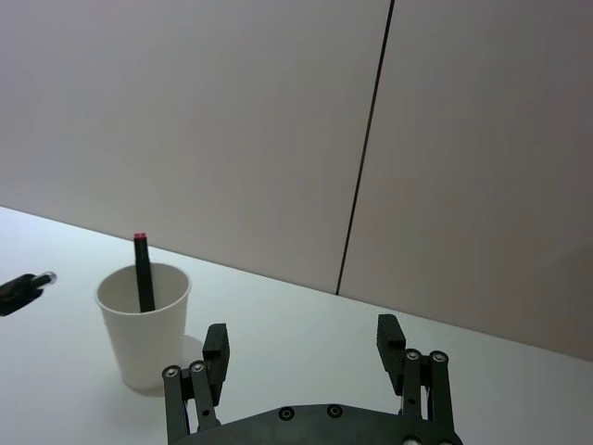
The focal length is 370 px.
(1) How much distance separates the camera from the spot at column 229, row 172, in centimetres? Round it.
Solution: 52
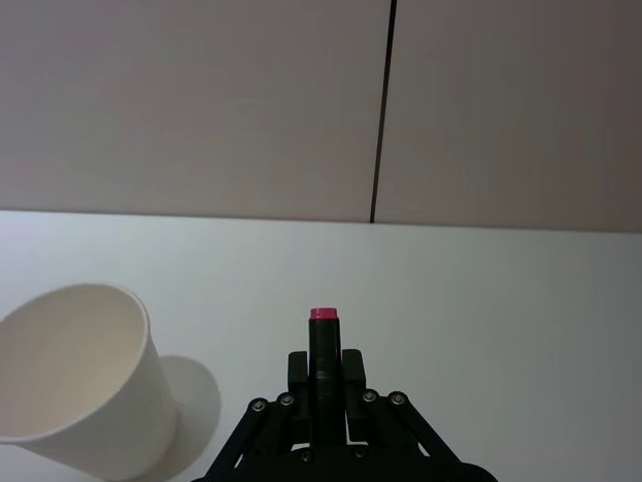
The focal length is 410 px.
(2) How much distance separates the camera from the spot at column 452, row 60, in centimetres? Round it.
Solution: 28
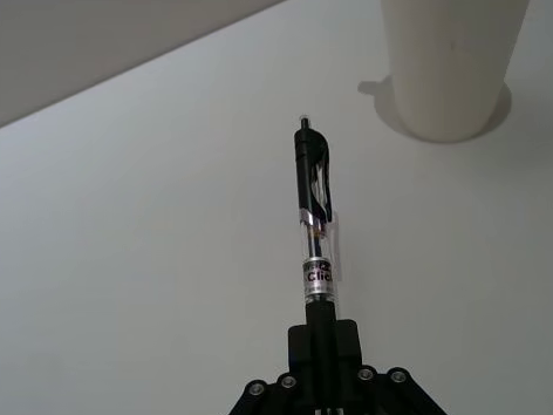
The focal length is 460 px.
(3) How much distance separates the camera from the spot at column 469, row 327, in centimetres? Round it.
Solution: 20
